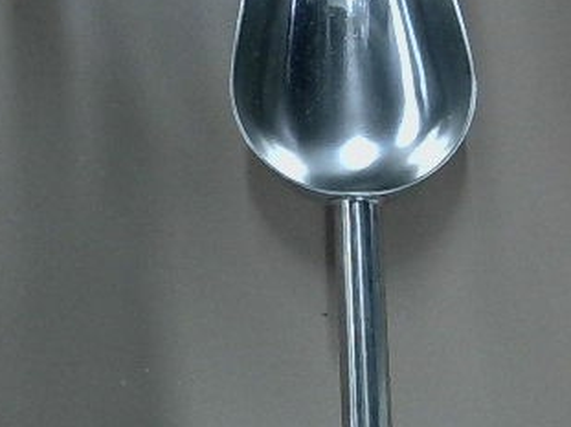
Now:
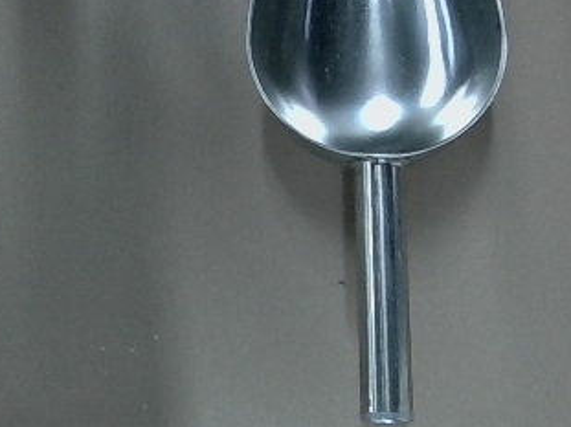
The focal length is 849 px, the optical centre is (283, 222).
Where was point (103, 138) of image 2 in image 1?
[95, 178]
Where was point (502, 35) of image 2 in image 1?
[472, 79]
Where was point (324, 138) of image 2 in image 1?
[305, 178]
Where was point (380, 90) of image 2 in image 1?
[358, 131]
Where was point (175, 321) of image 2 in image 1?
[165, 354]
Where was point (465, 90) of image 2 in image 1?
[438, 131]
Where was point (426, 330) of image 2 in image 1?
[407, 359]
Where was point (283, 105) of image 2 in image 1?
[266, 147]
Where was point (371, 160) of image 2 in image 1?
[350, 198]
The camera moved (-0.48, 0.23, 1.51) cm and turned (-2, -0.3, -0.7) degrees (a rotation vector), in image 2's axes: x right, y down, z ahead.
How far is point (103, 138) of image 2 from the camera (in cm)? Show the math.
Match in image 1: (95, 178)
Lens distortion: small
Corrected for the turn = (95, 178) rotated by (2, 0.3, 0.7) degrees = (100, 146)
Disparity in y = 146 - 138 = 8 px, too small to triangulate
Depth by eye ≈ 35.5 cm
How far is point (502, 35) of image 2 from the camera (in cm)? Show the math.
Match in image 1: (472, 79)
Lens distortion: small
Corrected for the turn = (472, 79) rotated by (2, 0.3, 0.7) degrees = (480, 51)
Disparity in x = 480 - 502 = -22 px
Pixels from centre = 480 - 283 = 197 px
Depth = (focal length · move right - pixels from centre · move ahead) / disparity = (849 · (-0.48) - 197 · 1.51) / (-22) = (-407.52 - 297.47) / (-22) = -704.99 / (-22) = 32.0 cm
